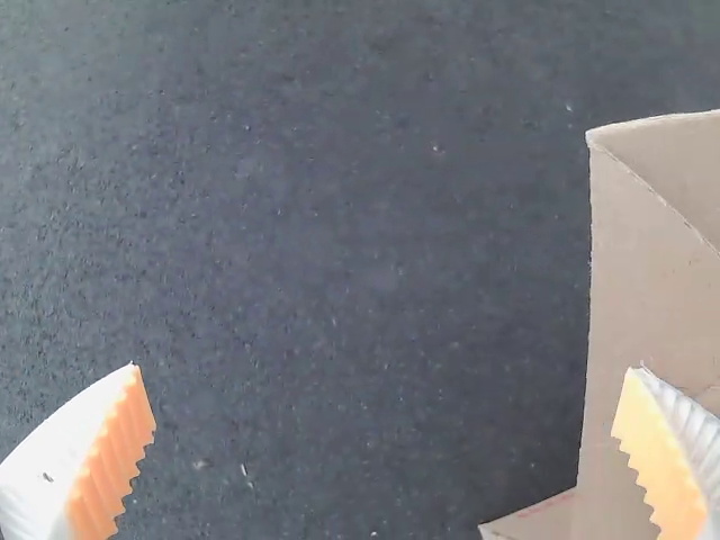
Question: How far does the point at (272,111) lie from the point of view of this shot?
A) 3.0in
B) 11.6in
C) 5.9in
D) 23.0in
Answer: B

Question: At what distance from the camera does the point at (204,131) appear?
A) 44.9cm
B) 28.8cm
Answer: B

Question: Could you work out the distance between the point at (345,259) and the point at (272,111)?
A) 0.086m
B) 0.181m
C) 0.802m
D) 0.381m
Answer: A

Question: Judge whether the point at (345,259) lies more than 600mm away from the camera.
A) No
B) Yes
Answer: A

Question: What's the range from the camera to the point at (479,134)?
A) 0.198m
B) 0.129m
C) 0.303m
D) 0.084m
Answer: C

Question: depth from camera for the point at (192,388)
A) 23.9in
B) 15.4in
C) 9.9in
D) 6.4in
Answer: C

